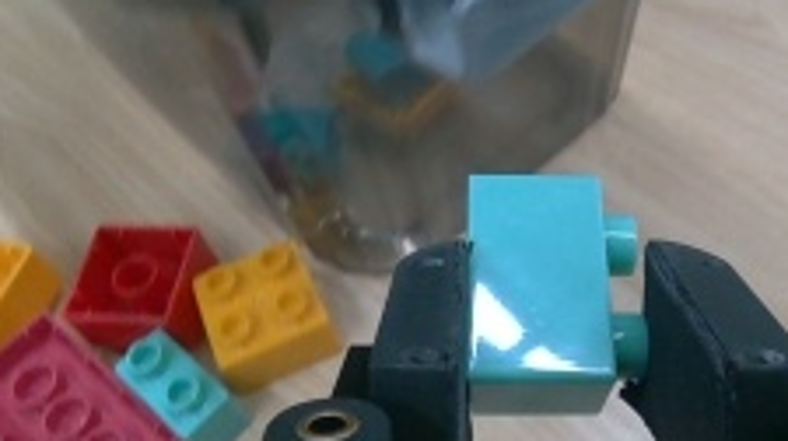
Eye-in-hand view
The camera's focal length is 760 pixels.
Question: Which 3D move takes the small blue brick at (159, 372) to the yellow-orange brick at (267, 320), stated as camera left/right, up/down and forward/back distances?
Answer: Right 2.6 centimeters, up 1.3 centimeters and forward 0.8 centimeters

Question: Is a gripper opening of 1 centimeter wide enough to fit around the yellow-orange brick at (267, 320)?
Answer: No

